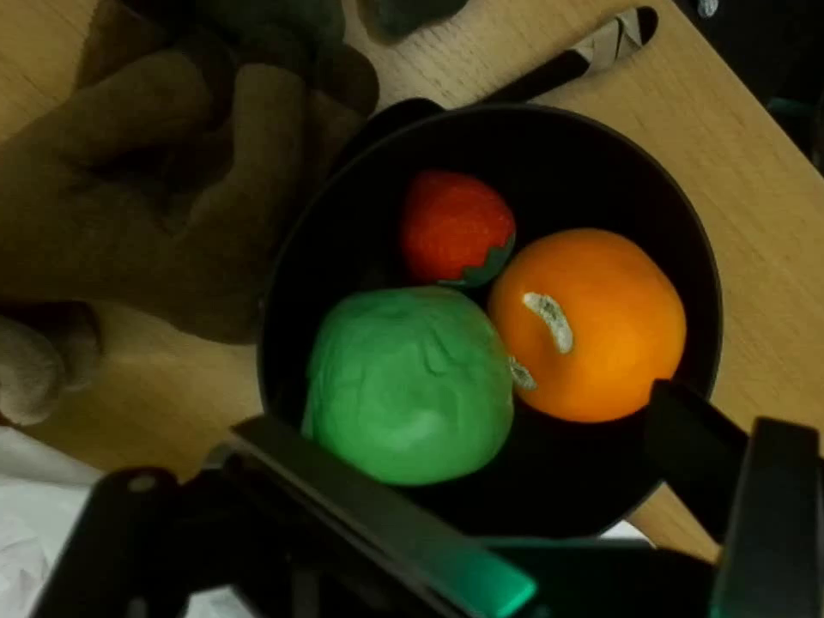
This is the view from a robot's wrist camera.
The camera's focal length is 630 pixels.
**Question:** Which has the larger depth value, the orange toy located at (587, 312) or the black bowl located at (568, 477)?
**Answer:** black bowl

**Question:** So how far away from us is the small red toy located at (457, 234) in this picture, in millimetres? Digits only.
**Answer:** 232

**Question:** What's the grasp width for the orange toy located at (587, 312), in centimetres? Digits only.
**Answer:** 6.0

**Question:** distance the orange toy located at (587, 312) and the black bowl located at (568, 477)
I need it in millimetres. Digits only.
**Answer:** 93

